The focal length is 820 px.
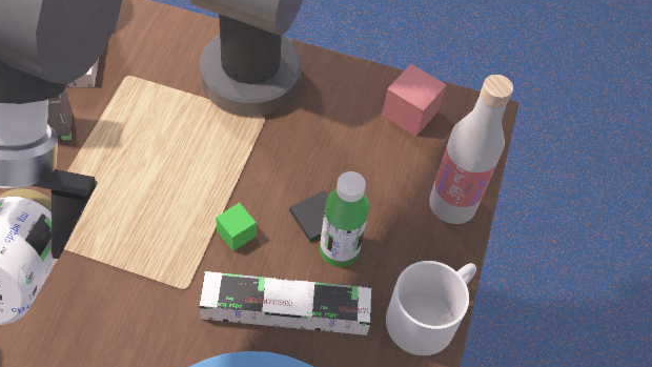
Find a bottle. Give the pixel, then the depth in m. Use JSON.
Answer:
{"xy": [471, 155], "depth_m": 0.897}

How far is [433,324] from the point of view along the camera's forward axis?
93.7 centimetres

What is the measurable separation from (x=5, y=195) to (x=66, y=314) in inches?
10.93

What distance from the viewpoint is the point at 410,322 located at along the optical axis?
33.98 inches

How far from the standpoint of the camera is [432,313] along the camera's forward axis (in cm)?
94.4

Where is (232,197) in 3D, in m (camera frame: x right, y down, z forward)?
(-0.116, 0.017, 1.013)

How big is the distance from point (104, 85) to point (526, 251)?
123.3cm

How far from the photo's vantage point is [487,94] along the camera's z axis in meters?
0.83

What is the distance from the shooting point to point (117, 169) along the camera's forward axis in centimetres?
101.9

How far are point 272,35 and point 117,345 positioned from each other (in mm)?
411

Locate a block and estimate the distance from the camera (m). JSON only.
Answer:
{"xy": [413, 99], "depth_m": 1.047}

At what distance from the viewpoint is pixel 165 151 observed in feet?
3.41

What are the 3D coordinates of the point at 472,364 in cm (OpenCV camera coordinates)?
(32.5, 40.0, 183.1)

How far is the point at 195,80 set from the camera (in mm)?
1109

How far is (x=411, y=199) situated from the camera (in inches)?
40.58

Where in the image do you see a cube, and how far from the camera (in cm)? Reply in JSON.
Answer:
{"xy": [236, 226], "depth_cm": 95.1}

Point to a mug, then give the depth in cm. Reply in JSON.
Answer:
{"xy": [428, 305], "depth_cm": 94.9}

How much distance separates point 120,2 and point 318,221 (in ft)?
1.54
